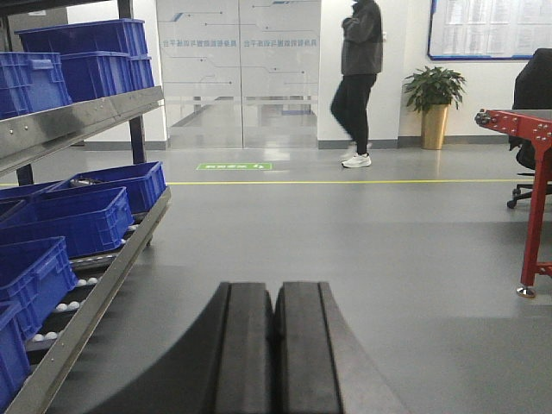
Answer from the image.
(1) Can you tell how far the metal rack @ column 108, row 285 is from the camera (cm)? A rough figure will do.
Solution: 136cm
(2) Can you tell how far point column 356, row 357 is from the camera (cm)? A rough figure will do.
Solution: 9cm
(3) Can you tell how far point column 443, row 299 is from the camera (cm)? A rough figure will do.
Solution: 186cm
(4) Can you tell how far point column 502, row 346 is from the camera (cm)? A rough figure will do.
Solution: 157cm
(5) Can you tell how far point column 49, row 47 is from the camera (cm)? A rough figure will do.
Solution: 173cm
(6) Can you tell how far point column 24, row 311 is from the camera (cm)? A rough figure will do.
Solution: 105cm
